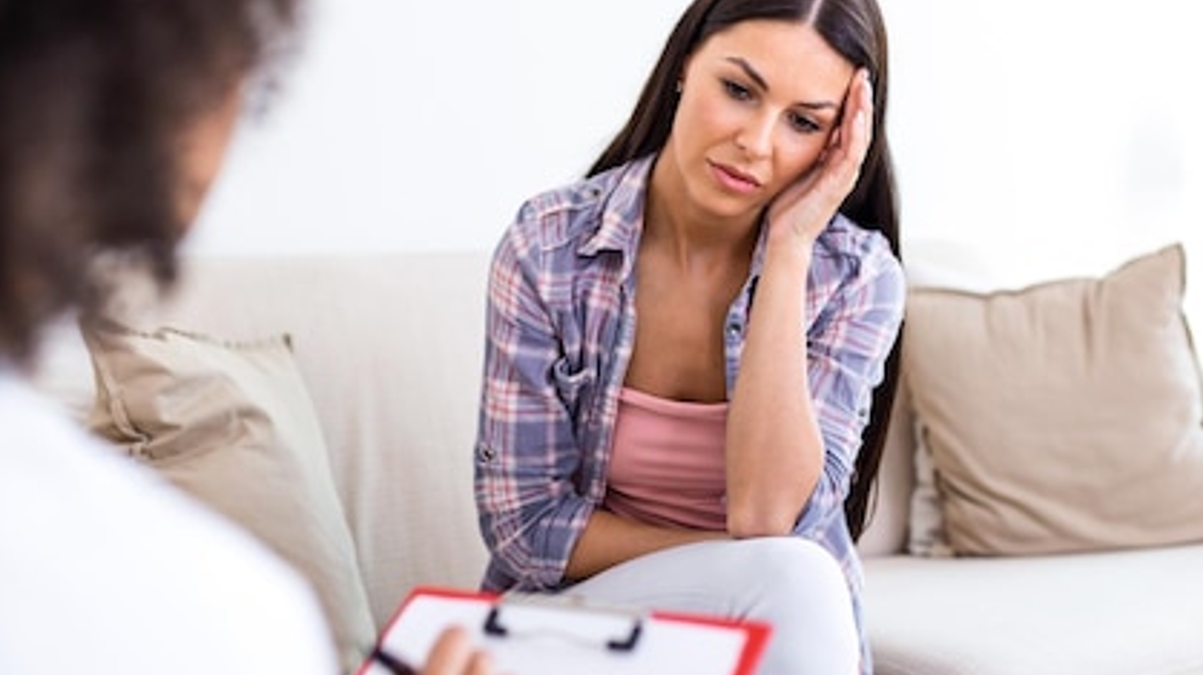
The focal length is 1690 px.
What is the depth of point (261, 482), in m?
1.68
